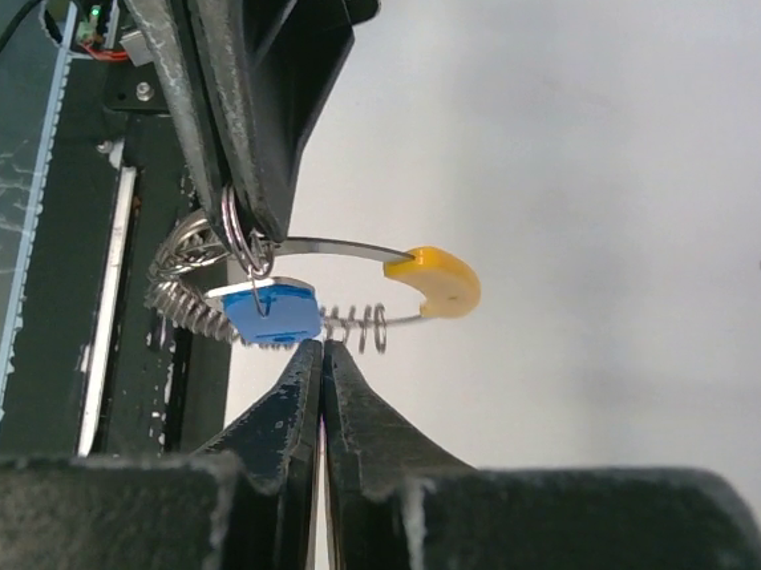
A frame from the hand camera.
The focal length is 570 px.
[request] How far do the fingertips need to slide left or right to match up with the blue key tag near <274, 315>? Answer in a sentence.
[reply] Measured sideways from the fingers, the position of the blue key tag near <274, 315> is 0.4 in to the left.
